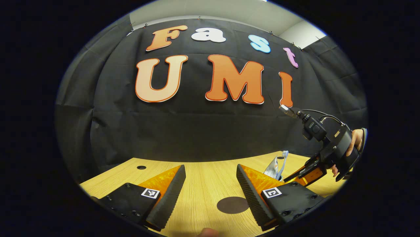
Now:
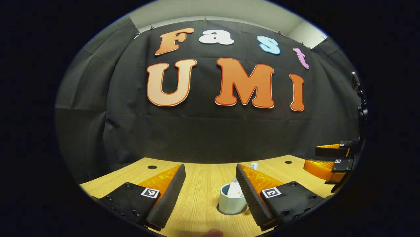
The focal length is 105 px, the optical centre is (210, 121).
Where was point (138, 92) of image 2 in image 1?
[126, 89]
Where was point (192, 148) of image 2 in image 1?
[182, 146]
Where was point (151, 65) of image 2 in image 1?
[141, 60]
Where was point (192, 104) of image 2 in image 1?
[182, 100]
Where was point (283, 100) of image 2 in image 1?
[272, 97]
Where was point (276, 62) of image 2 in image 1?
[266, 60]
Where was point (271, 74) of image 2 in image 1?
[261, 72]
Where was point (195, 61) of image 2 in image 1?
[186, 57]
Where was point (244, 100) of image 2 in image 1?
[235, 96]
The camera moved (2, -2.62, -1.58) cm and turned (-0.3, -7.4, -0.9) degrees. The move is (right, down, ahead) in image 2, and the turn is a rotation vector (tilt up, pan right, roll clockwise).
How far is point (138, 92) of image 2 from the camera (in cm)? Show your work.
Match in image 1: (126, 89)
Lens distortion: too large to triangulate
Estimated depth: about 53.4 cm
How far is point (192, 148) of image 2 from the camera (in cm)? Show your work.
Match in image 1: (182, 146)
Lens distortion: too large to triangulate
Estimated depth: about 60.5 cm
